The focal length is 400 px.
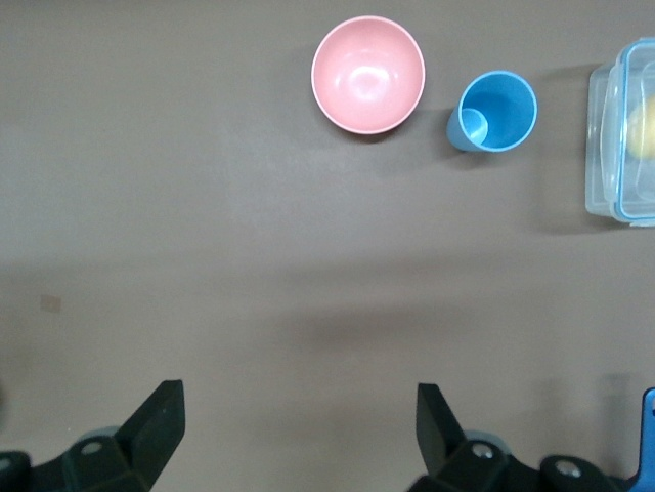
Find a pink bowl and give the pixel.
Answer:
(367, 74)

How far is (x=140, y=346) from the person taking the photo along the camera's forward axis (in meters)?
0.574

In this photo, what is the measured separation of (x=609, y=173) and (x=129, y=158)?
0.617 m

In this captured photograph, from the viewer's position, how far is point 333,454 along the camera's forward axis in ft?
1.912

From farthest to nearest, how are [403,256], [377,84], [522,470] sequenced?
[403,256] → [377,84] → [522,470]

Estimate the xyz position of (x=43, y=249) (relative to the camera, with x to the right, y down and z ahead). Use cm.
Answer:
(-41.1, 0.3, 56.3)

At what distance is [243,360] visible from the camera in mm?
571

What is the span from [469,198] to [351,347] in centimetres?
26.4

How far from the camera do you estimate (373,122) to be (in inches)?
19.93

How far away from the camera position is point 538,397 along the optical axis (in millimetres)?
563

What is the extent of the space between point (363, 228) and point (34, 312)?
1.622 feet

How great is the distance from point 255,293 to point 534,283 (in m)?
0.389

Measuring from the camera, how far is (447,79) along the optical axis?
1.708 ft

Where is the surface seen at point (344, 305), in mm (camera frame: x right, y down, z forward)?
(20, 82, 557)

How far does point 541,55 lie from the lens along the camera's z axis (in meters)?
0.514

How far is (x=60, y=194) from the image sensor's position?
0.553m

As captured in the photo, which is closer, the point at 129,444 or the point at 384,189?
the point at 129,444

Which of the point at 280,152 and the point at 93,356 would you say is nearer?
the point at 280,152
